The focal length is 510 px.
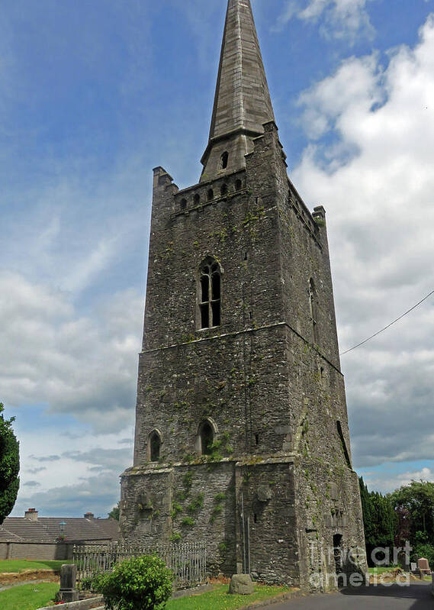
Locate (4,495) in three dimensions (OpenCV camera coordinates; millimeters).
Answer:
(-8147, 7326, 19578)

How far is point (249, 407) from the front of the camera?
1897 centimetres

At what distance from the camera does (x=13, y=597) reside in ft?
48.0

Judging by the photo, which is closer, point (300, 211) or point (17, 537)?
point (300, 211)

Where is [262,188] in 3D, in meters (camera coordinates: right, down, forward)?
(1.97, -5.08, 22.33)

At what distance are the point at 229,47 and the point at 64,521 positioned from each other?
3963 centimetres

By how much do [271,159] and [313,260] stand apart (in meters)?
5.65

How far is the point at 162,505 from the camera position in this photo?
62.9 feet

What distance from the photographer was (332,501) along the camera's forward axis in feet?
65.2

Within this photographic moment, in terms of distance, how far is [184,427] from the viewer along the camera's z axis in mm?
20250

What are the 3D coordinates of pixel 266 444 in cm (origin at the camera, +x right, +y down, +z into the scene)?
(176, 495, 1808)

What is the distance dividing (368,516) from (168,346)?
1877 cm

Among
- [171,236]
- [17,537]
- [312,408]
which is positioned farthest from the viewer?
[17,537]

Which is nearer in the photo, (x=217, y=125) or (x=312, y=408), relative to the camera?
(x=312, y=408)

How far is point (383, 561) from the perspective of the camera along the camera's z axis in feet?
109

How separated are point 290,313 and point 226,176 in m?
7.55

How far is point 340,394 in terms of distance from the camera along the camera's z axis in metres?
24.8

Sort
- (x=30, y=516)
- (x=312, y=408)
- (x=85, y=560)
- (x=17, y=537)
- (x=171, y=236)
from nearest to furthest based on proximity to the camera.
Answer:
(x=85, y=560), (x=312, y=408), (x=171, y=236), (x=17, y=537), (x=30, y=516)

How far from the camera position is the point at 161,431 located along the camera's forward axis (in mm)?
20688

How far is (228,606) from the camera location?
40.6ft

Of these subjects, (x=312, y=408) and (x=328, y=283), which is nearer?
(x=312, y=408)

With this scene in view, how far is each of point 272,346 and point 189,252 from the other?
21.9ft

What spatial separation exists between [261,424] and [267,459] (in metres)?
1.32
